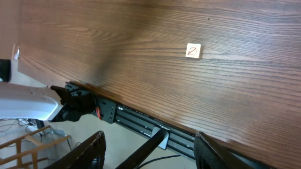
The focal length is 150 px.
Operator: 1.2cm of clearance, enough for the red-marked block at column 194, row 51? Return a boolean.
Robot: false
Operator: From this vantage point, how far off is the red-marked block at column 194, row 51, in centimeters? A rough figure will do. Tell me briefly.
Robot: Roughly 34cm.
